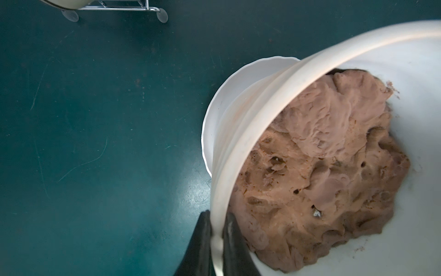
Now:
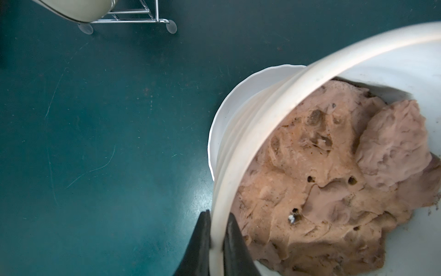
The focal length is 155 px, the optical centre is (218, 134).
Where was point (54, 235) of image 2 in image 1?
[48, 229]
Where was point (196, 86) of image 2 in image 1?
[188, 77]
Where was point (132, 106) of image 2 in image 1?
[124, 98]
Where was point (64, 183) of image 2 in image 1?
[55, 177]
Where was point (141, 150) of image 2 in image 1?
[134, 142]
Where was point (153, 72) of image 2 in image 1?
[144, 62]
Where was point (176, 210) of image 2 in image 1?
[171, 200]
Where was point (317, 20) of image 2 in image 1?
[308, 11]
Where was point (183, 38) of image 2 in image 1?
[174, 27]
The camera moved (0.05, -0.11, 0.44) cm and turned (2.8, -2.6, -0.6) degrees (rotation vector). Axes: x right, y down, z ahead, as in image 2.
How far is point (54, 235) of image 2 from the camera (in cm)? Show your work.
Match in image 1: (48, 229)
Lens distortion: small, but non-square pixels can throw off triangulation
Depth ~ 26.3 cm
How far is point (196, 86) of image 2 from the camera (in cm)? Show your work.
Match in image 1: (188, 77)
Lens distortion: small
With the camera's turn undone = (188, 77) rotated by (-2.8, 2.6, 0.6) degrees = (196, 86)
Parallax in x = 196 - 196 = 0 px, too small to triangulate
Depth ~ 22.7 cm
